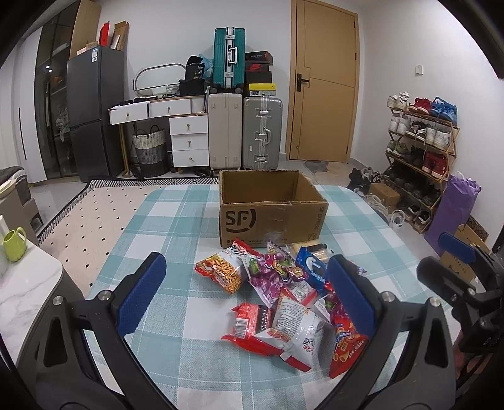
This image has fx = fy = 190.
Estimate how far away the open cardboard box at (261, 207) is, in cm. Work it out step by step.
Physical size ≈ 21.5 cm
Edge pixels: (219, 209), (328, 206)
Apparent size = √((328 − 219)² + (209 − 206)²) = 109 px
Distance from the camera = focal length × physical size ÷ apparent size = 190 × 21.5 ÷ 109 = 37.5 cm
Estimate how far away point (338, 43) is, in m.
1.71
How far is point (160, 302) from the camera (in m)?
0.27
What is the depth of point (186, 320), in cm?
24.9
